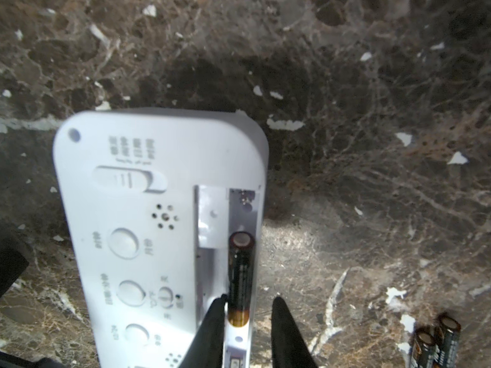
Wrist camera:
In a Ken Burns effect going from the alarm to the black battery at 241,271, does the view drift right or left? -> right
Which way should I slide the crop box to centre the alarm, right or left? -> left
